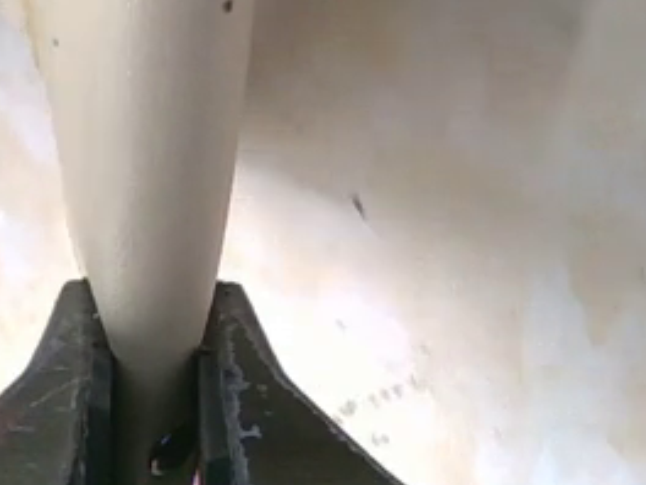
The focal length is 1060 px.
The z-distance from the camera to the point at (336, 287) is 19.2 centimeters.
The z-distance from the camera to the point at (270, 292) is 20.2 centimeters.
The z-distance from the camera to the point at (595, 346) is 16.8 centimeters.
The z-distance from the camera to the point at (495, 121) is 16.4 centimeters.
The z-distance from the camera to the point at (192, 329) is 11.6 centimeters.
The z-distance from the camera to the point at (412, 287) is 18.3 centimeters.
